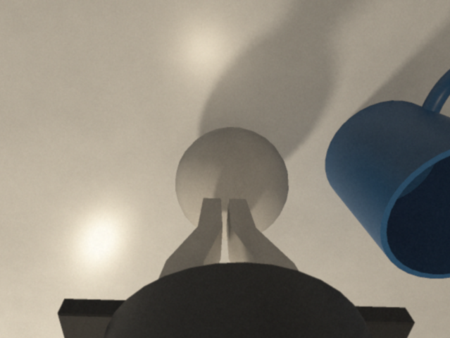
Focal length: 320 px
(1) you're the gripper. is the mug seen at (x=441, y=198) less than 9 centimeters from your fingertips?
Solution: No.
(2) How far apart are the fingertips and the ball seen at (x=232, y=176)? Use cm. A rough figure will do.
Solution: approx 2 centimeters
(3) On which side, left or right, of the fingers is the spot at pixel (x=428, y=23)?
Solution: Right!
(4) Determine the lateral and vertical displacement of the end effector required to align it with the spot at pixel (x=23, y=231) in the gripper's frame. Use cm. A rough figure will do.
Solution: You'd go 15 centimeters left and 6 centimeters down.
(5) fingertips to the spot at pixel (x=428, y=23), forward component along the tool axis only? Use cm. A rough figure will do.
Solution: 8 centimeters or so.
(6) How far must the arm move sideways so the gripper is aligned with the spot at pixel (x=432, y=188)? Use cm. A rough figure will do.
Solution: 14 centimeters right or so.
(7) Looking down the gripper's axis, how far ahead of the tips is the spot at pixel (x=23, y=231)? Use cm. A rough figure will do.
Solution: It's 6 centimeters.
